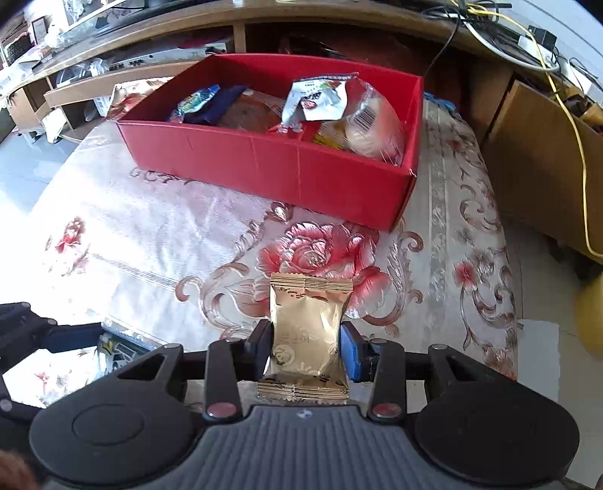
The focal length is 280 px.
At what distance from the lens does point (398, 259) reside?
215 millimetres

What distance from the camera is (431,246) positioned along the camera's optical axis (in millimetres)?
220

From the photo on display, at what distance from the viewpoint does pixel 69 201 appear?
0.831 ft

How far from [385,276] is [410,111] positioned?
0.205 meters

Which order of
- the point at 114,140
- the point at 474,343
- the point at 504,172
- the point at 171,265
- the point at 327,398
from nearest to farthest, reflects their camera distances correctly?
the point at 327,398 < the point at 474,343 < the point at 171,265 < the point at 114,140 < the point at 504,172

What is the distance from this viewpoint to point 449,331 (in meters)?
0.187

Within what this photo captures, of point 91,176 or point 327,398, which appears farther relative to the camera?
point 91,176

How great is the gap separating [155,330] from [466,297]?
0.804ft

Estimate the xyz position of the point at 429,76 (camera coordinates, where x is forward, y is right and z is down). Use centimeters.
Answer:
(39.5, 23.1, -34.1)

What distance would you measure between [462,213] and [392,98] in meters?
0.163

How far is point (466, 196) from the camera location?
246 millimetres

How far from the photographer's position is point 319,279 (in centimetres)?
15.8

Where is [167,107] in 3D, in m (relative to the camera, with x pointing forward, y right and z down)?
(0.271, -0.163, -0.185)

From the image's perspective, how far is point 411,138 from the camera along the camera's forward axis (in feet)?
0.645

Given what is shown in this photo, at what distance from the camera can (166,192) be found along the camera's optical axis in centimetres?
25.3

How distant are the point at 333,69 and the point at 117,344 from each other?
1.143 feet

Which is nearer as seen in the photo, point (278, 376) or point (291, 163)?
point (278, 376)

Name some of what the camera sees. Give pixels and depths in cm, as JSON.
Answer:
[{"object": "crinkled foil snack pouch", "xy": [307, 328], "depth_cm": 14.3}, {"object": "rectangular red cardboard box", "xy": [264, 166], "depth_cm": 20.9}]
